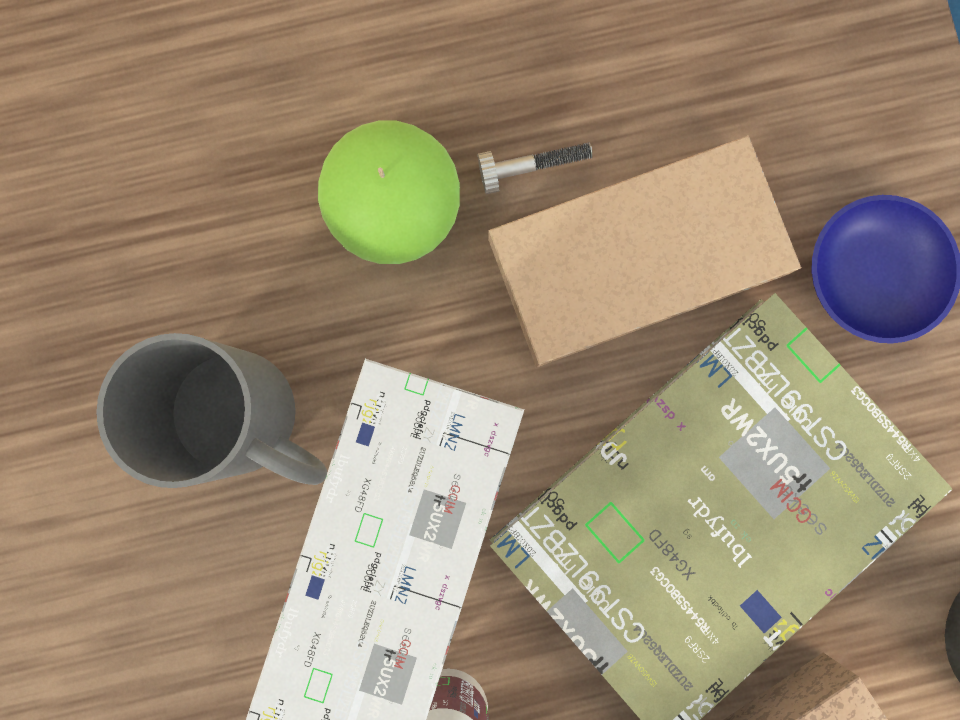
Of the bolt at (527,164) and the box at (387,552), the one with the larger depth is the bolt.
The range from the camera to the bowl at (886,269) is 52.8cm.
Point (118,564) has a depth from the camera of 52.1cm.
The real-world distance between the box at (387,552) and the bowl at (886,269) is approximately 36.4cm.
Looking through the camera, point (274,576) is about 52.0cm away.
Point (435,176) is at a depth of 47.1cm.
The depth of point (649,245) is 50.6cm.
